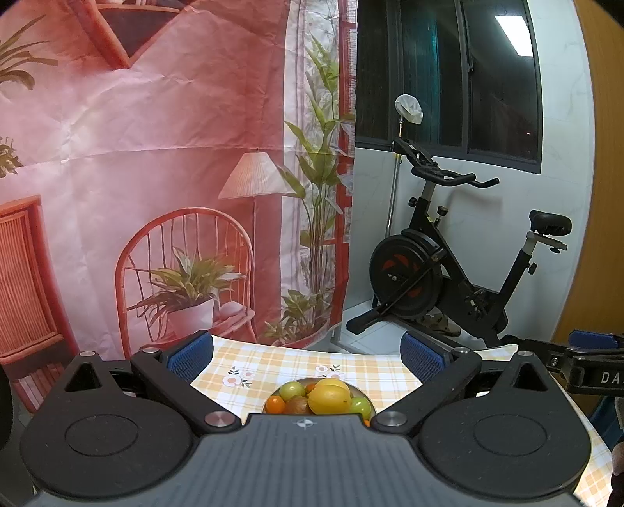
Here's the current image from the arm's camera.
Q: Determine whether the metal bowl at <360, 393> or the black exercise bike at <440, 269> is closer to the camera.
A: metal bowl
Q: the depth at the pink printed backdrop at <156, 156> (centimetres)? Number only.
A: 53.7
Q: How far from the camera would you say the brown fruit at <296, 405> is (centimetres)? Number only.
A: 42.0
